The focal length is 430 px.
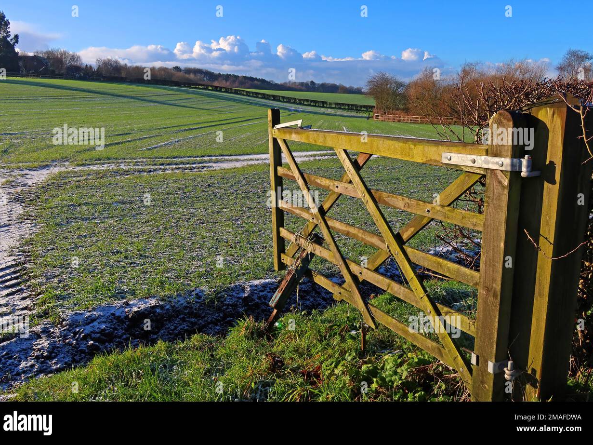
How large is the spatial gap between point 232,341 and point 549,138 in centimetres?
408

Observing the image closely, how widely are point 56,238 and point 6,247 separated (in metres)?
0.95

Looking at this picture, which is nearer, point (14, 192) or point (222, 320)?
point (222, 320)

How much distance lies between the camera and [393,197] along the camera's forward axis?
12.1ft

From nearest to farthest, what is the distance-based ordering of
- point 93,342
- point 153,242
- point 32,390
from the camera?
point 32,390 → point 93,342 → point 153,242

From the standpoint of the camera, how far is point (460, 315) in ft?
10.5

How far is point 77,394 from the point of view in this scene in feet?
13.9

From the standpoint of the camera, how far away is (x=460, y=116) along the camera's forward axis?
14.7 ft

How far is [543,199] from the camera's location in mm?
2692

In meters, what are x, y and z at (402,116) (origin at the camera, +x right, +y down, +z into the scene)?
(14.88, -14.75, 60.71)

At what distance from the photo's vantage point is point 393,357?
4056 mm

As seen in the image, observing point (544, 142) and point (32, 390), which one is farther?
point (32, 390)

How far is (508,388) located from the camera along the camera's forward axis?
2985 millimetres

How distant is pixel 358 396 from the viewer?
385 centimetres

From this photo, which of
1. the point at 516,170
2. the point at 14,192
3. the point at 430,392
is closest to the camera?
the point at 516,170

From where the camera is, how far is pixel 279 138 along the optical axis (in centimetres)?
551

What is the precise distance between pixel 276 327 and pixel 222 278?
6.99 ft

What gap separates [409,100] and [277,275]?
5538 cm

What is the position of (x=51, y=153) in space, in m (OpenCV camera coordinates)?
(-12.85, -3.64, 22.58)

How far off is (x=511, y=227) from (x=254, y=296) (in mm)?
4974

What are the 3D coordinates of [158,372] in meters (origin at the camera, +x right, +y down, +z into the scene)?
(-1.47, 1.60, 4.60)
